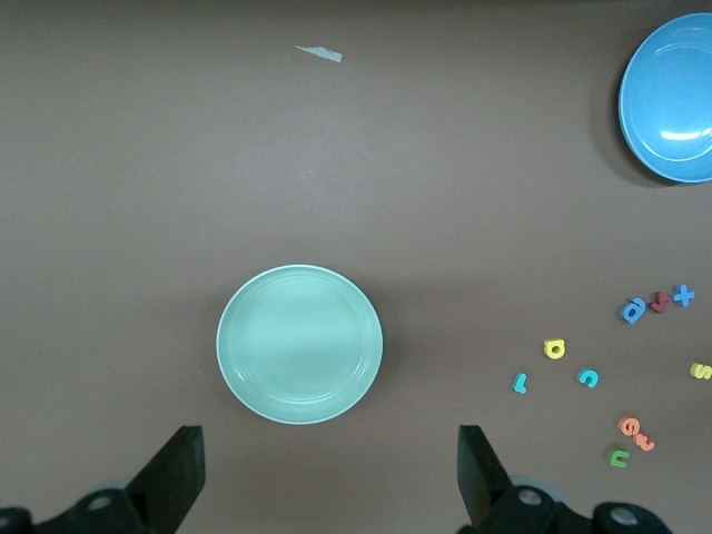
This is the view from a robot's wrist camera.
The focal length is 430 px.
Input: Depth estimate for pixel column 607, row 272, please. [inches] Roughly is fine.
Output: 22
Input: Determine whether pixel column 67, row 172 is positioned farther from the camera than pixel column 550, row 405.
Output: no
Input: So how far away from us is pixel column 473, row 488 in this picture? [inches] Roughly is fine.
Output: 5
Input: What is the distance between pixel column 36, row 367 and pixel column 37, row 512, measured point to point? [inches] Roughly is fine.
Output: 7
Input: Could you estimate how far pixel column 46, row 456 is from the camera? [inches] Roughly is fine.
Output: 21
